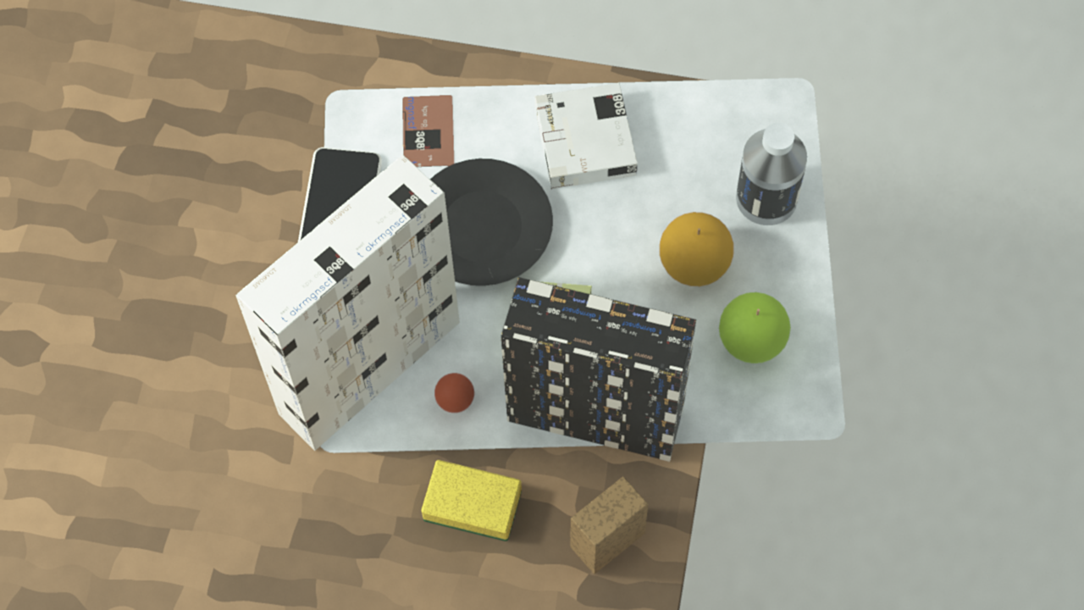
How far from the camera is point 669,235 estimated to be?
78.85 inches

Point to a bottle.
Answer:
(771, 174)

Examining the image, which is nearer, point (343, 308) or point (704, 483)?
point (343, 308)

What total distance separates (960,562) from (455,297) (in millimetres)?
1209

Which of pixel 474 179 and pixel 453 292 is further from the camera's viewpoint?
pixel 474 179

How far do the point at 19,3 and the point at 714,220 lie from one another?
0.808 meters

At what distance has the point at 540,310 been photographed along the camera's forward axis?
1.800m

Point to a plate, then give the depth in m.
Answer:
(494,219), 2.074 m

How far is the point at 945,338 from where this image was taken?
3.034 m

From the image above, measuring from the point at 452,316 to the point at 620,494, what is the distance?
27.2 centimetres

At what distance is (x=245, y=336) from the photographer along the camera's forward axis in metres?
2.027

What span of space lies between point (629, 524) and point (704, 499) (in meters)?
1.083

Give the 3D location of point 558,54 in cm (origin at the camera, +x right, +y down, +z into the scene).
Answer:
(2.7, -40.7, 324.9)

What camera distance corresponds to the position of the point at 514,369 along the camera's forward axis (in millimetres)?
1856

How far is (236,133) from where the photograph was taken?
2.125 metres

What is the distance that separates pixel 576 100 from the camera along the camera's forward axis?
210.5cm

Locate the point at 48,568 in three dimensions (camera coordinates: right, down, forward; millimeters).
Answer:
(-476, 254, 1929)

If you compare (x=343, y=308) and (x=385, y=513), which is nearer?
(x=343, y=308)

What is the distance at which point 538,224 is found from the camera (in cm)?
206.2
